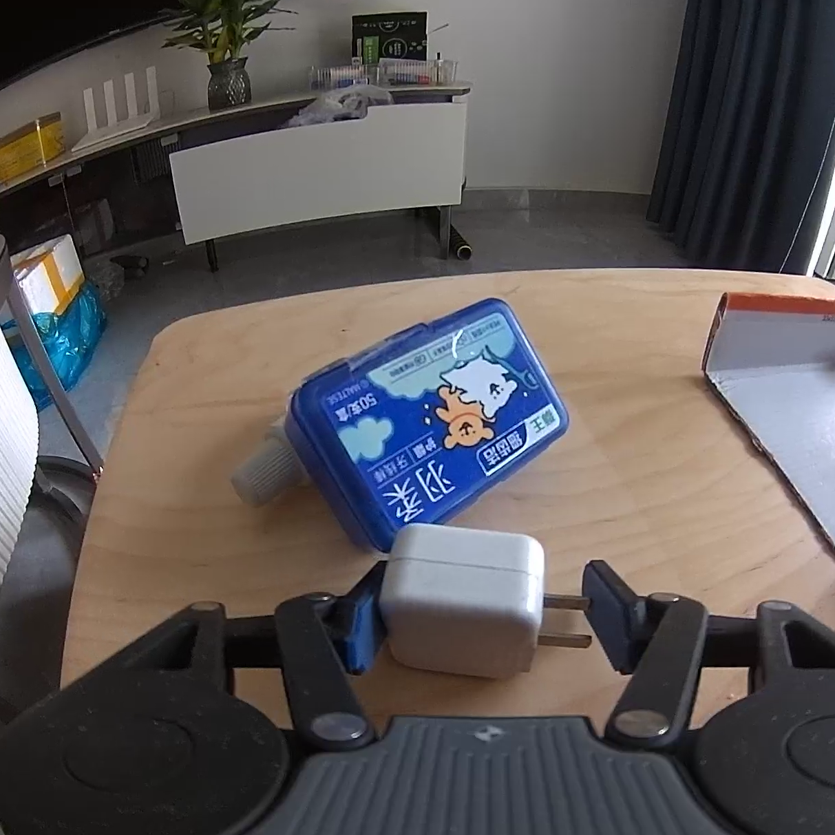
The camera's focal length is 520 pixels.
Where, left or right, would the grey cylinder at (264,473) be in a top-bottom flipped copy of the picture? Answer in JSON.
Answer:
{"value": "left"}
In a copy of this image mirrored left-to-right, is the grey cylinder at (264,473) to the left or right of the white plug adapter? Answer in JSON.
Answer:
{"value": "right"}
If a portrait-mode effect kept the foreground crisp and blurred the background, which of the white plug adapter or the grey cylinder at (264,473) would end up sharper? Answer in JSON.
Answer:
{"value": "the white plug adapter"}
